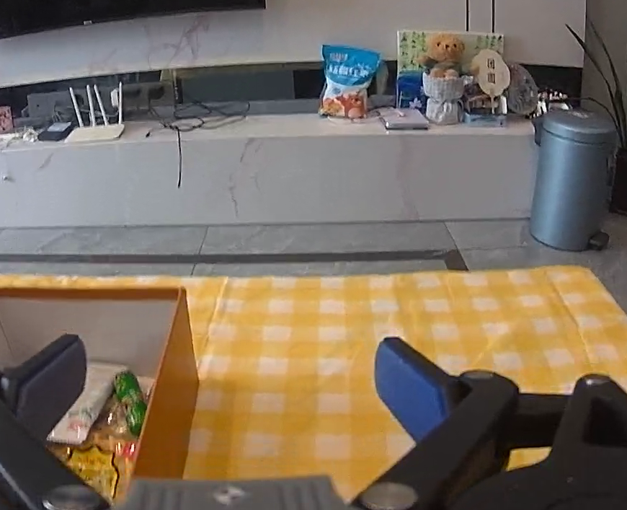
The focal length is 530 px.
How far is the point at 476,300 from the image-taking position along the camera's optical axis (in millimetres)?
653

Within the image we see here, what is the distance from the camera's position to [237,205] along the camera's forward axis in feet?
5.59

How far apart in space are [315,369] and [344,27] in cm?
142.8

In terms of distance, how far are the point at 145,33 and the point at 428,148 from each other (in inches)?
39.85

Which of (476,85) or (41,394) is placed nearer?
(41,394)

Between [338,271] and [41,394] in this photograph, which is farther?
[338,271]

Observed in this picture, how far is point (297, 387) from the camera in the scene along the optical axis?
0.53m

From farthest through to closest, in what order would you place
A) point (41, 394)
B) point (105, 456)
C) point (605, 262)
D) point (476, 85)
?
point (476, 85)
point (605, 262)
point (105, 456)
point (41, 394)

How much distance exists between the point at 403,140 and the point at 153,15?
0.89 meters

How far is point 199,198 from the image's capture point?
1690mm

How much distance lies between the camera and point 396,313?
63.6 cm

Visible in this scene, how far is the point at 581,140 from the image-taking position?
1.41m

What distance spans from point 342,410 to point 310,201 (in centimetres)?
125.0

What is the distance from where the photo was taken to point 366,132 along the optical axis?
63.68 inches

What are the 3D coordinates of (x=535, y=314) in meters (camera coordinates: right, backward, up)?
(0.274, -0.624, -0.075)

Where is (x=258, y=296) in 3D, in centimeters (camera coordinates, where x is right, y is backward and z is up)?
(-6.8, -67.1, -5.2)

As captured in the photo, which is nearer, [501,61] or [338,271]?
[338,271]

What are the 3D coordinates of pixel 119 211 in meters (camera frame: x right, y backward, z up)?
(-0.638, -1.703, 0.140)

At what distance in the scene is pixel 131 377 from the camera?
0.46m

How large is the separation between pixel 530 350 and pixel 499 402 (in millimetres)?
529

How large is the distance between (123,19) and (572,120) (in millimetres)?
1446

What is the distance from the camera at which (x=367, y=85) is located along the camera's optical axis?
1.72 metres

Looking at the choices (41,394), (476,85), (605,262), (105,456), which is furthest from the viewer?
(476,85)
